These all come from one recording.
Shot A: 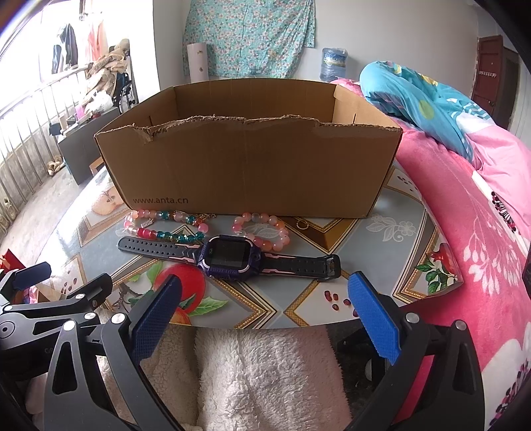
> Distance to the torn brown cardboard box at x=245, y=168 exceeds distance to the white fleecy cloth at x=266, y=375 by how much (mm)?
49mm
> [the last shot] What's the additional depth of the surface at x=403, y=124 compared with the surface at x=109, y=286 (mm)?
273mm
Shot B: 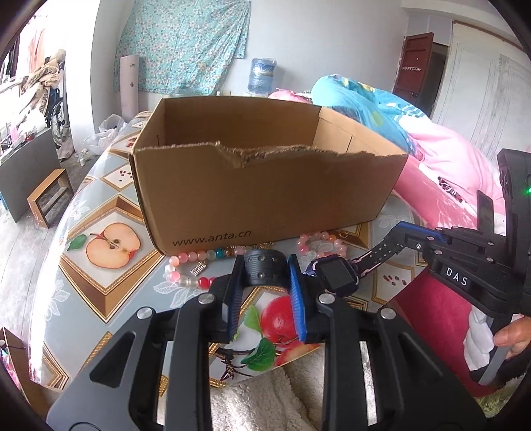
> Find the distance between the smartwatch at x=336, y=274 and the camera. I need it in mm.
173mm
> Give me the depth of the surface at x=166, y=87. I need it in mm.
1612mm
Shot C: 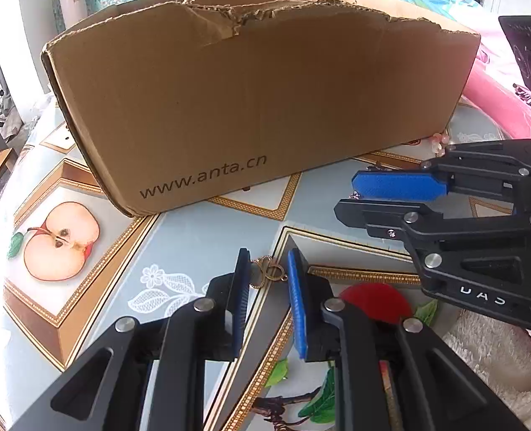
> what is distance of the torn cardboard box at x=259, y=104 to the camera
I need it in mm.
114mm
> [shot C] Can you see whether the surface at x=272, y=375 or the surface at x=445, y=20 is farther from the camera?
the surface at x=445, y=20
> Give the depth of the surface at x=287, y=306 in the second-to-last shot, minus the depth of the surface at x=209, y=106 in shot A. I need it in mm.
-167mm
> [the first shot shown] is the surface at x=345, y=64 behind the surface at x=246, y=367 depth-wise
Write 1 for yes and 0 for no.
1
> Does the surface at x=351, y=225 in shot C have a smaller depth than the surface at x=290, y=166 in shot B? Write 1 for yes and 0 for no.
1
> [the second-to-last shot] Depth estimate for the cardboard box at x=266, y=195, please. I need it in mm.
170mm
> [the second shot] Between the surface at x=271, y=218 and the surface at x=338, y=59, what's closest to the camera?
the surface at x=271, y=218
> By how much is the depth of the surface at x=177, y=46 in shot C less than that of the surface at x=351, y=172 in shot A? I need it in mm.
94mm
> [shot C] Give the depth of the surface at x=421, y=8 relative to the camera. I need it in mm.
158mm
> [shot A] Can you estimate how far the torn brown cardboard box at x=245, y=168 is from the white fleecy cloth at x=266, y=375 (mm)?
175mm
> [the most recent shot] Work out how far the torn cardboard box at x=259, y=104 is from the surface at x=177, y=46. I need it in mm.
49mm
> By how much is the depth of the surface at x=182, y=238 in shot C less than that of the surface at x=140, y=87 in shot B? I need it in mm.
1352mm
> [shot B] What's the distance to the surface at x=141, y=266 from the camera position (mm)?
166mm
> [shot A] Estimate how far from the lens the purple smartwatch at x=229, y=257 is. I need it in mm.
171mm
